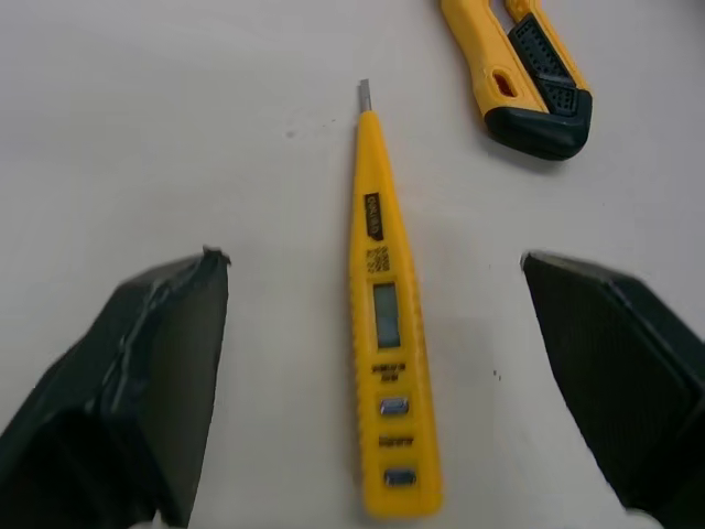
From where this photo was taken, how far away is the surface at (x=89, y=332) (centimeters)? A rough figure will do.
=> Roughly 6 centimeters.
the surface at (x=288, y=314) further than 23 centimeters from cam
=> no
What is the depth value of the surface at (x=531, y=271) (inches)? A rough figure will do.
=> Looks like 4 inches.
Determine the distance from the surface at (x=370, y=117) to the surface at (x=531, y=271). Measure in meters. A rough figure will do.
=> It comes to 0.07 meters.
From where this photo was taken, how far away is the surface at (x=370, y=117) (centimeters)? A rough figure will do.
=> I'd say 14 centimeters.
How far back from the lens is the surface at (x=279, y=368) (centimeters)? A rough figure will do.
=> Estimated at 11 centimeters.
